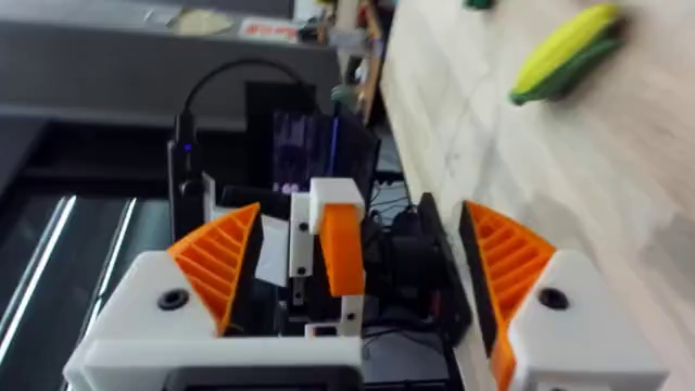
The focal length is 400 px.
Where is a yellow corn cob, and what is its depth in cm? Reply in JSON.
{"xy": [565, 49], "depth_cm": 25.9}
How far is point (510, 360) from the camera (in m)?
0.10
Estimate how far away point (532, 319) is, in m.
0.11
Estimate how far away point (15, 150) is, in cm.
288.8
